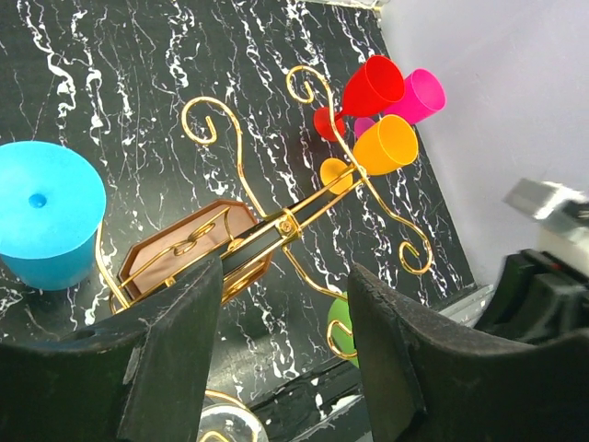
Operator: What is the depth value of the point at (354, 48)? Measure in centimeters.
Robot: 81.8 centimeters.
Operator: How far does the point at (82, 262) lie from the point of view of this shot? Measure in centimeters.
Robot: 27.5 centimeters, roughly.
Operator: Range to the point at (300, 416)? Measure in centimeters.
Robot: Around 54.6 centimeters.
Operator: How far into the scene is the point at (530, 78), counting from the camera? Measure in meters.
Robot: I'd say 0.668 meters.
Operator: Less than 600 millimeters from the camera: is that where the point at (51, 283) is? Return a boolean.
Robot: true
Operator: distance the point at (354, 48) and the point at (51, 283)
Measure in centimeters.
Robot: Best guess: 76.9 centimeters.
